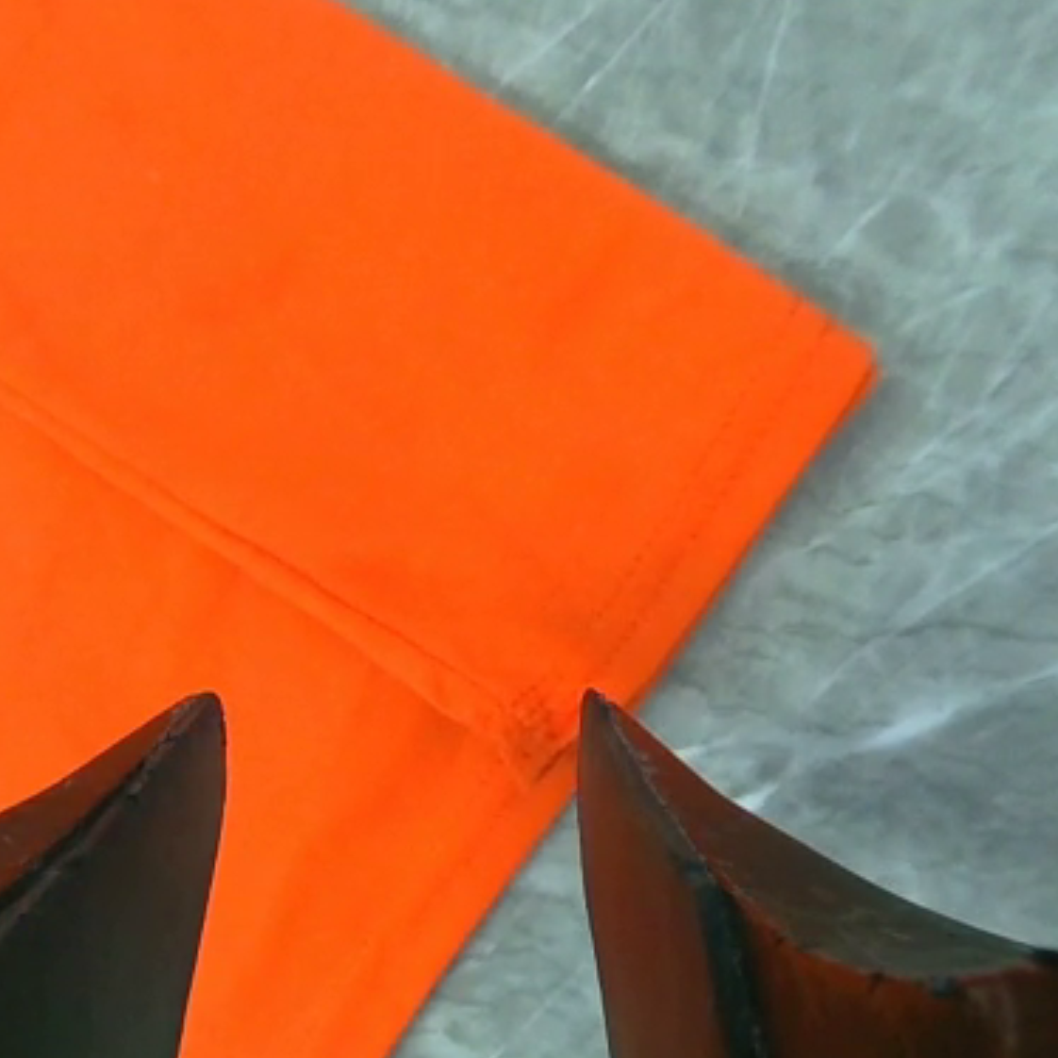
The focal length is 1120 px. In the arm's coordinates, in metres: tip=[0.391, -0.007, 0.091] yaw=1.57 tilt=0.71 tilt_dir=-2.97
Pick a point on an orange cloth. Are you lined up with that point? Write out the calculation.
Orange cloth: pixel (46, 335)
Spot straight below the gripper: (464, 615)
Offset right in the picture ~ -0.087 m
Offset up in the picture ~ 0.055 m
Picture right, in the arm's axes = (cos(yaw), sin(yaw)) = (cos(1.57), sin(1.57)) = (0.001, 1.000)
Picture up, in the arm's axes = (-sin(yaw), cos(yaw)) = (-1.000, 0.001)
Move = offset right * picture right + offset up * picture up = -0.087 * (0.001, 1.000) + 0.055 * (-1.000, 0.001) = (-0.055, -0.087) m
Target = tip + move = (0.391, -0.007) + (-0.055, -0.087) = (0.336, -0.094) m
Distance to move = sqrt((-0.055)**2 + (-0.087)**2) = 0.103 m
Lined up (within 0.02 m)? 0.103 >= 0.02, so no
